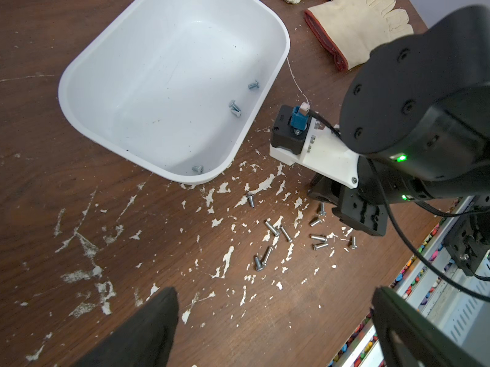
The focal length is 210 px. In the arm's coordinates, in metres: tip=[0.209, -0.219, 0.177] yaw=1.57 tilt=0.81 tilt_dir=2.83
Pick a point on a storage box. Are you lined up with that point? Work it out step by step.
Storage box: pixel (272, 41)
Where the gripper would land if lowered straight down: (230, 267)
Gap right in the picture ≈ 0.034 m
Gap up in the picture ≈ 0.277 m
Picture right, in the arm's axes = (cos(yaw), sin(yaw)) = (cos(1.57), sin(1.57)) = (0.001, 1.000)
Picture up, in the arm's axes = (-sin(yaw), cos(yaw)) = (-1.000, 0.001)
Move = gap right × picture right + gap up × picture up = 0.034 × (0.001, 1.000) + 0.277 × (-1.000, 0.001) = (-0.277, 0.034) m
New position = tip + move = (0.209, -0.219) + (-0.277, 0.034) = (-0.068, -0.185) m
Distance to move = √((-0.277)² + 0.034²) = 0.279 m
Lined up (within 0.02 m)? 0.279 ≥ 0.02, so no
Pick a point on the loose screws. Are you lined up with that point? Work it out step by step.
Loose screws: pixel (272, 229)
Where the gripper would land if lowered straight down: (230, 267)
Gap right in the picture ≈ 0.050 m
Gap up in the picture ≈ 0.042 m
Picture right, in the arm's axes = (cos(yaw), sin(yaw)) = (cos(1.57), sin(1.57)) = (0.001, 1.000)
Picture up, in the arm's axes = (-sin(yaw), cos(yaw)) = (-1.000, 0.001)
Move = gap right × picture right + gap up × picture up = 0.050 × (0.001, 1.000) + 0.042 × (-1.000, 0.001) = (-0.042, 0.050) m
New position = tip + move = (0.209, -0.219) + (-0.042, 0.050) = (0.167, -0.169) m
Distance to move = √((-0.042)² + 0.050²) = 0.065 m
Lined up (within 0.02 m)? 0.065 ≥ 0.02, so no
